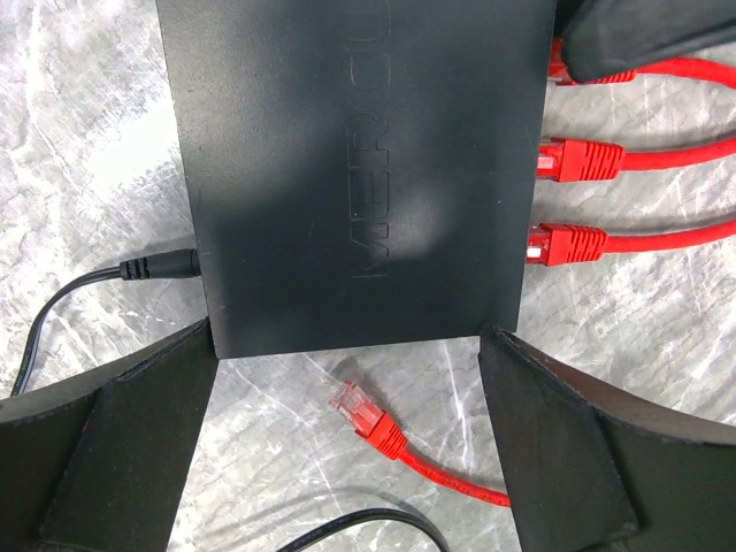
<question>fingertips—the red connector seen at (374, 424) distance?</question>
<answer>1.8 inches</answer>
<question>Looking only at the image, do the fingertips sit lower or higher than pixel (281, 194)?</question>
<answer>lower</answer>
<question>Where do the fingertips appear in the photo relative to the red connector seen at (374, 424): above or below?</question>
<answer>above</answer>
